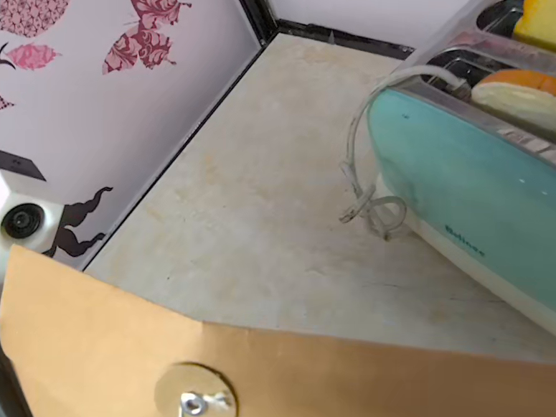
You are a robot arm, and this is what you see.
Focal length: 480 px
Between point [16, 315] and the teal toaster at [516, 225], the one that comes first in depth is point [16, 315].
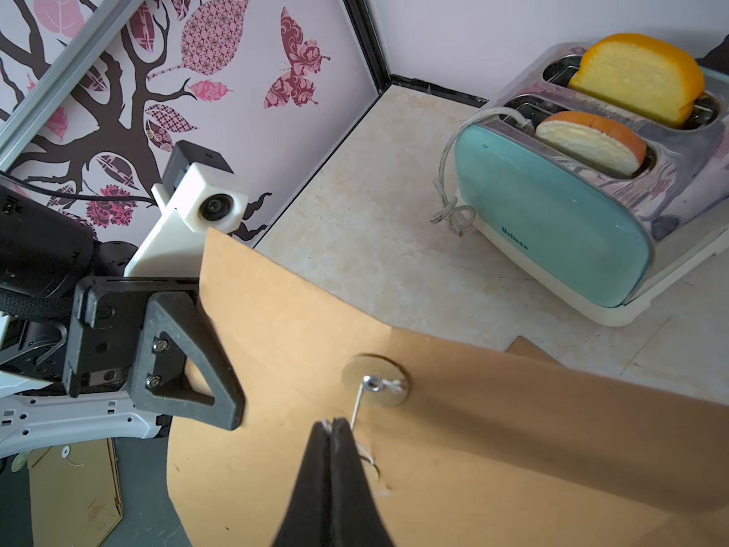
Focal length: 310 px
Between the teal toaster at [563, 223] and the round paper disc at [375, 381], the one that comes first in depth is the round paper disc.
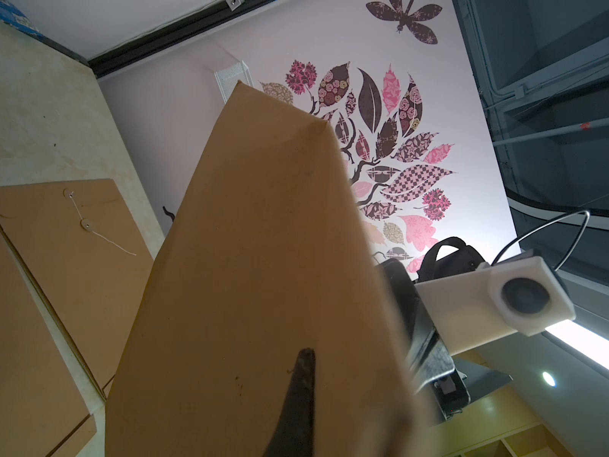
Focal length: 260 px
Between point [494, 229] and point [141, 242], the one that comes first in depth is point [141, 242].
